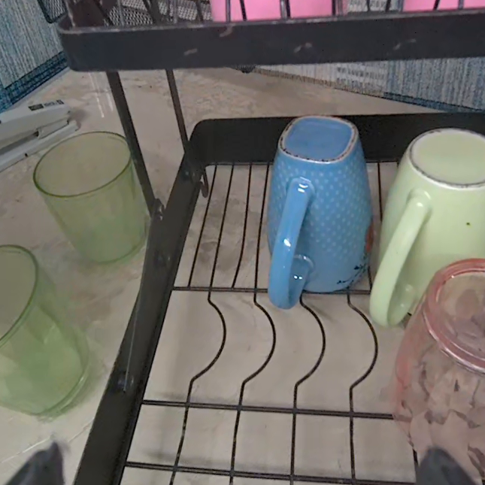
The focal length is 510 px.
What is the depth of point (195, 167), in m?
0.478
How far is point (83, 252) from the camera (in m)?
0.460
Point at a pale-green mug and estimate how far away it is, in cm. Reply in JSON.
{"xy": [446, 207], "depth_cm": 30.6}
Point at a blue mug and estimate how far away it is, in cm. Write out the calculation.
Location: (320, 210)
Edge pixels: (318, 116), (320, 292)
Size in the image = √((320 − 318)² + (292 − 116)²) = 176 px
Real size ≈ 12.4 cm
Distance from the camera = focal length × real size ÷ size in the image = 510 × 12.4 ÷ 176 = 35.9 cm
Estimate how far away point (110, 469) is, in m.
0.295
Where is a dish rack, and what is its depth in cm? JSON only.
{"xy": [205, 285], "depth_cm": 41.6}
